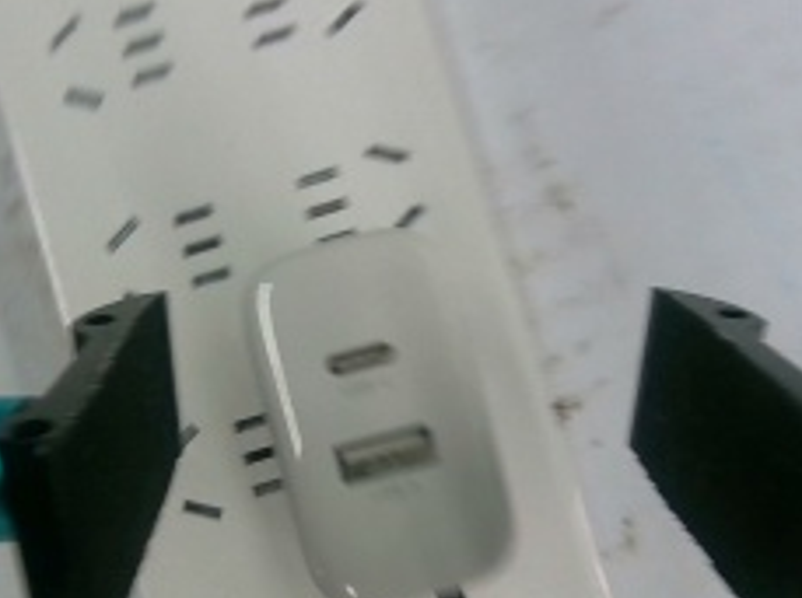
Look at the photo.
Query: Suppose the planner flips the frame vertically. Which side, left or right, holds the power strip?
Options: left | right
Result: left
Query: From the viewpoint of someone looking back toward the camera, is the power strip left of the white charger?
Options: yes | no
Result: no
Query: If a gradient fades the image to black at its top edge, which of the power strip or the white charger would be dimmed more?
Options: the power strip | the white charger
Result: the power strip
